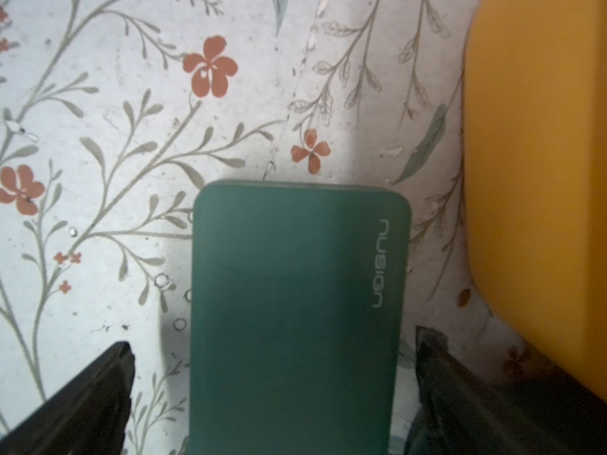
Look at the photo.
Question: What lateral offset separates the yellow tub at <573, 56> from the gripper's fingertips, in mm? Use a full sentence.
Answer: The side offset from the fingertips to the yellow tub at <573, 56> works out to 72 millimetres right.

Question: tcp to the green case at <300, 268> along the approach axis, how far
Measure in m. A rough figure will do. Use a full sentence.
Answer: The along-axis distance from the fingertips to the green case at <300, 268> works out to 0.01 metres.

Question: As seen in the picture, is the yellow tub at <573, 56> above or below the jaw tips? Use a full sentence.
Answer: The yellow tub at <573, 56> appears above the jaw tips in the picture.

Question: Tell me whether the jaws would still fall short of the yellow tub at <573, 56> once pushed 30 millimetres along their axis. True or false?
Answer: False.

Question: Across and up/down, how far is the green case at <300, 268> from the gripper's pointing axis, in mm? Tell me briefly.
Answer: The gripper should go 7 millimetres right and 27 millimetres up.

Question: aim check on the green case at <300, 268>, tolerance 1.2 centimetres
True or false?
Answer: False.

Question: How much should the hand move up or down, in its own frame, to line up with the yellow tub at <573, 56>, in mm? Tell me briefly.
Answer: Go 84 millimetres up.

